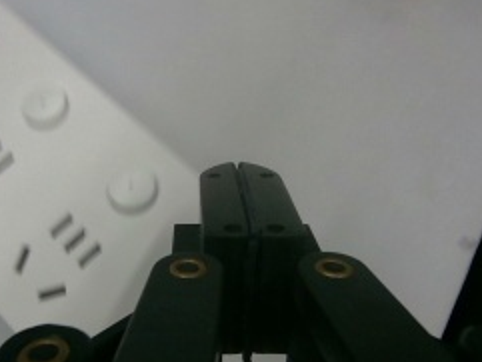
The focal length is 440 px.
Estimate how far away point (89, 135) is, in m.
0.139
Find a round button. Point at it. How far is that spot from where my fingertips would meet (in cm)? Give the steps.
Where the fingertips would meet: at (244, 229), depth: about 11.2 cm
Round button: at (133, 187), depth: about 13.0 cm
Ahead = object depth - fingertip depth = 13.0 - 11.2 = 1.8 cm
Right of the fingertips: about -3.2 cm
Down from the fingertips: about -1.3 cm
Total distance = sqrt(ahead^2 + right^2 + down^2) = sqrt(1.8^2 + (-3.2)^2 + (-1.3)^2) = 3.9 cm
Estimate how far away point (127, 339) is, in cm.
6.0
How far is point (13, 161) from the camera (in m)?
0.136
